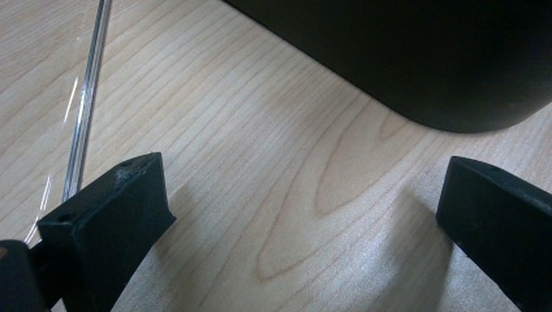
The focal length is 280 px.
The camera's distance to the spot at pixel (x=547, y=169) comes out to 4.0 inches.
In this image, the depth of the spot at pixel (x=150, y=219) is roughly 3.0 inches.
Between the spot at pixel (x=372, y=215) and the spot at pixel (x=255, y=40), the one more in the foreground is the spot at pixel (x=372, y=215).
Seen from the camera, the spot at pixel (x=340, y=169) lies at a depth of 4.0 inches.
